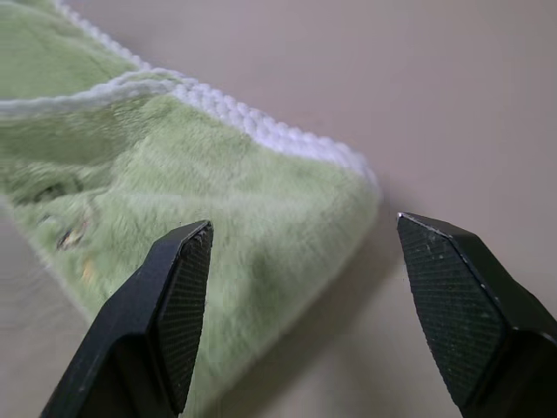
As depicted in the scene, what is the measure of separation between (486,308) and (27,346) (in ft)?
0.542

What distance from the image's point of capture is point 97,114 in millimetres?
164

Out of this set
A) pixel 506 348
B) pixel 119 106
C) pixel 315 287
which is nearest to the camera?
pixel 506 348

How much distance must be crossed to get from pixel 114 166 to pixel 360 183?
0.355 ft

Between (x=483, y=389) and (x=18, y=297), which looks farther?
(x=18, y=297)

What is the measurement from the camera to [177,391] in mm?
67

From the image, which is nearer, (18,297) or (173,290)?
(173,290)

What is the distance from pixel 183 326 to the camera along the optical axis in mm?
72

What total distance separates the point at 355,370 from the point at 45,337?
125 mm

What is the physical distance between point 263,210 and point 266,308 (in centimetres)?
3.6

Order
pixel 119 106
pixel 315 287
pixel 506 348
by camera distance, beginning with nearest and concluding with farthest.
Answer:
1. pixel 506 348
2. pixel 315 287
3. pixel 119 106

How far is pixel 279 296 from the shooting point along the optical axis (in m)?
0.110

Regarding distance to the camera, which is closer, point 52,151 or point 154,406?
point 154,406

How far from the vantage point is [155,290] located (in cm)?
6.4

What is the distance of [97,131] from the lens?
0.524 ft

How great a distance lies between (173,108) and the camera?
173 millimetres

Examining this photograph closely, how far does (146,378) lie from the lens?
6.0cm

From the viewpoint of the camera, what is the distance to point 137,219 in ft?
0.426

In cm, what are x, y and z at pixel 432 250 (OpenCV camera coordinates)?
(3.8, 1.0, 8.3)

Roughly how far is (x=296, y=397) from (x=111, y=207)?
0.320 ft

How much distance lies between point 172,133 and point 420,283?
0.415 ft

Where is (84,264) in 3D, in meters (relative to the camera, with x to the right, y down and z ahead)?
(-0.067, 0.020, 0.121)

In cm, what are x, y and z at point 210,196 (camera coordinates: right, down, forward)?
(-2.5, -0.5, 13.8)
